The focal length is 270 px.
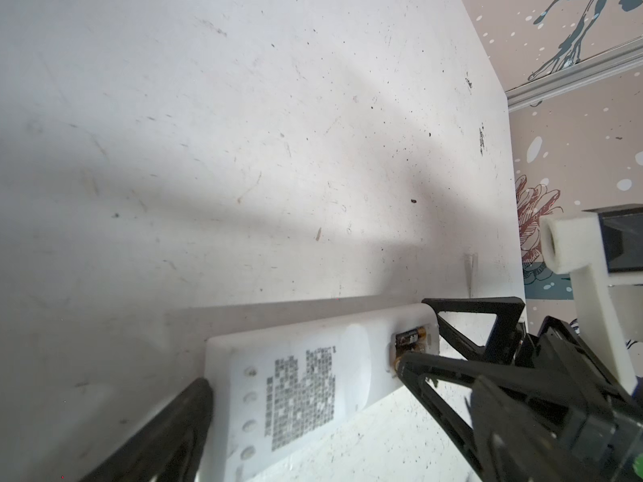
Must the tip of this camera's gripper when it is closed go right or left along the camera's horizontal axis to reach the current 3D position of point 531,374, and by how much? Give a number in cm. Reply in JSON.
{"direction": "right", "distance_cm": 9.4}

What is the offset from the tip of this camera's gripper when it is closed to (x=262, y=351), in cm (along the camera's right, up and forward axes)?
(-2.8, 0.9, 1.3)

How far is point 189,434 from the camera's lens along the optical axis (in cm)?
8.6

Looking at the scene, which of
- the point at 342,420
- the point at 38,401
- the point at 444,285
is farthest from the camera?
the point at 444,285

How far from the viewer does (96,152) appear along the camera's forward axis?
94 millimetres

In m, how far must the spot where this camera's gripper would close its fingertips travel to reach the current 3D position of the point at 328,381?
0.037

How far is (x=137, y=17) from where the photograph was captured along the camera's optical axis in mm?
104

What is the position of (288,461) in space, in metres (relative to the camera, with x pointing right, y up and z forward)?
(-0.015, -0.101, 0.137)

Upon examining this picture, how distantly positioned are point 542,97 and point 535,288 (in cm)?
46.7

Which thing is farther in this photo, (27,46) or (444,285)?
(444,285)

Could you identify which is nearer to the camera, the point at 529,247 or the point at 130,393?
the point at 130,393

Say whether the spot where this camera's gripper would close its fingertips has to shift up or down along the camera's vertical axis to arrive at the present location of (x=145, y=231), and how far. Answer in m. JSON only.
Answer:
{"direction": "up", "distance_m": 0.052}

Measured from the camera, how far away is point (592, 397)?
0.349 feet

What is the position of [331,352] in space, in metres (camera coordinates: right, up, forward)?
(0.005, -0.050, 0.132)

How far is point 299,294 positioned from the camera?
147mm

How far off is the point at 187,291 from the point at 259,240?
37 mm

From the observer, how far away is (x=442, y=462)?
24.4cm

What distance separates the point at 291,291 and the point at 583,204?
77.9 centimetres

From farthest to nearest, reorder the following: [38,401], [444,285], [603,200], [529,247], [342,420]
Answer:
[529,247], [603,200], [444,285], [342,420], [38,401]

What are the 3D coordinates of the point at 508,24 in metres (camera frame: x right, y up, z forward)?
(0.387, 0.419, 0.525)

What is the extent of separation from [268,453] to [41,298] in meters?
0.088

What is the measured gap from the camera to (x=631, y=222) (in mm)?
124

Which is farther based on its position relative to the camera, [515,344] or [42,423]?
[515,344]

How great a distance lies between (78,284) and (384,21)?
0.284 m

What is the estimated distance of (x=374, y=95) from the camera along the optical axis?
0.709 ft

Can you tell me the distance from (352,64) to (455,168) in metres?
0.216

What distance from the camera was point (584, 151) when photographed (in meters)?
0.597
